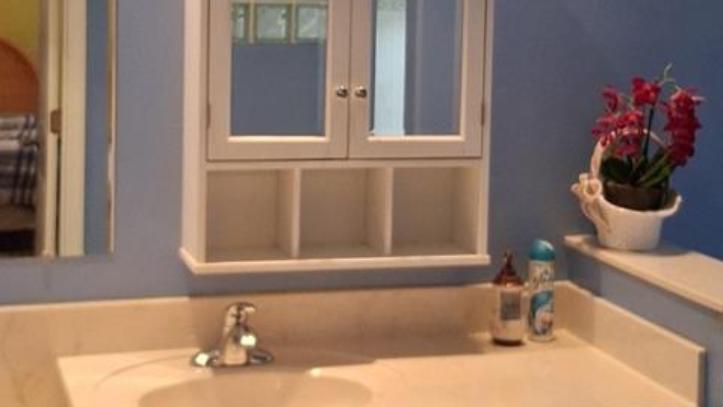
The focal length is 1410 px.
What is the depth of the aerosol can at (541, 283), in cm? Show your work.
Edge pixels: (542, 239), (540, 339)
Real size ≈ 20.8 cm
Apparent size = √((542 − 540)² + (339 − 239)²) = 100 px
Distance from the camera = focal length × real size / apparent size = 1410 × 20.8 / 100 = 293.3 cm
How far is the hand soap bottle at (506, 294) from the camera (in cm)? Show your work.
Edge pixels: (511, 254), (508, 347)
Real size ≈ 19.0 cm
Apparent size = √((511 − 508)² + (347 − 254)²) = 93 px
Distance from the camera = focal length × real size / apparent size = 1410 × 19.0 / 93 = 288.1 cm
